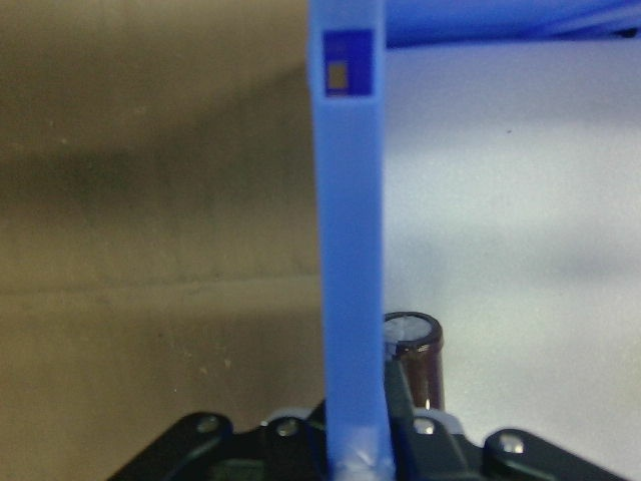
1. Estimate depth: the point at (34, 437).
~0.257 m
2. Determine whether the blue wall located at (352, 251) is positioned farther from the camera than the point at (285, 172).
no
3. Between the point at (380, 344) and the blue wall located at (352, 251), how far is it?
~0.024 m
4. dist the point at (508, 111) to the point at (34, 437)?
~0.304 m
